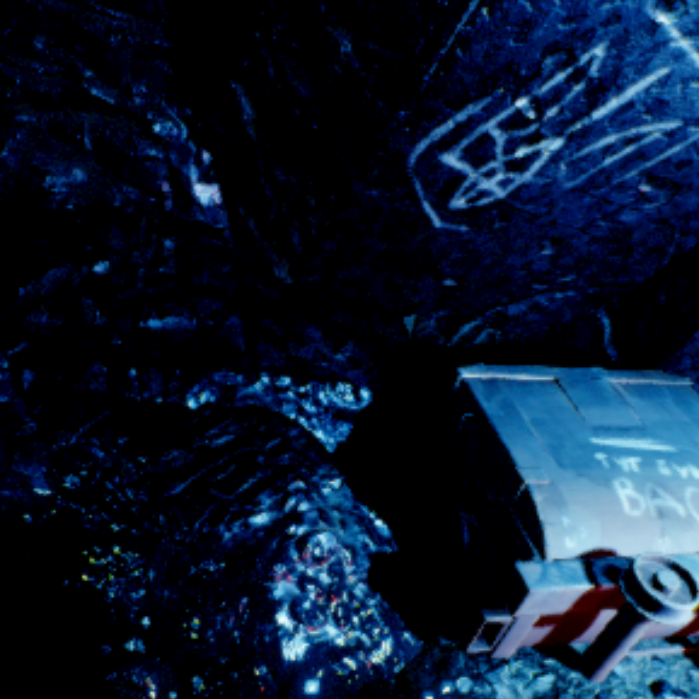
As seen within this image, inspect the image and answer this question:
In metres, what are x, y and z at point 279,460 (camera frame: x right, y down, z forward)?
(-0.30, 0.48, 3.16)

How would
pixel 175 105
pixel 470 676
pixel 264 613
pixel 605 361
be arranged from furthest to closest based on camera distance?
1. pixel 605 361
2. pixel 175 105
3. pixel 470 676
4. pixel 264 613

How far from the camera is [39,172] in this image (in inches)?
139

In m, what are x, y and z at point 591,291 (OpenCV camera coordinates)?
(1.27, -0.27, 4.31)

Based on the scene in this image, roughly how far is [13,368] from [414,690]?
6.73 feet

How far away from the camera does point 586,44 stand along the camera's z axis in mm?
2854

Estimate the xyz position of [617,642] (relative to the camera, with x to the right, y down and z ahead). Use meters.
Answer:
(1.05, 1.16, 2.98)

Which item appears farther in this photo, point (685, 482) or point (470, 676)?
point (685, 482)

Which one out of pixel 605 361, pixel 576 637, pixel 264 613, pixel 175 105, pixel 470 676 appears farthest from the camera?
pixel 605 361

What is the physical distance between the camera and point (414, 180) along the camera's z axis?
3391mm

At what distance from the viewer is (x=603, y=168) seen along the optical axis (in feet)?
11.2

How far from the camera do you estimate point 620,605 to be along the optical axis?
3019 mm

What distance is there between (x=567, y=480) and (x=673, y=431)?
0.82m

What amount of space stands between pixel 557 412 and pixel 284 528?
1.42 meters

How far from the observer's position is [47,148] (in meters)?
3.55

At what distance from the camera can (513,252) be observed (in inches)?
154

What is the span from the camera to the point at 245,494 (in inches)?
117

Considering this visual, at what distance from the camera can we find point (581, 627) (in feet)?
10.4

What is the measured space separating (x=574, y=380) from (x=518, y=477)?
2.87 ft

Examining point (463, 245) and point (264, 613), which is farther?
point (463, 245)

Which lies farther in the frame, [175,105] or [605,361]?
[605,361]

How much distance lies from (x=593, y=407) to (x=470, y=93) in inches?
60.7

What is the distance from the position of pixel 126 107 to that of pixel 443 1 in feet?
5.01
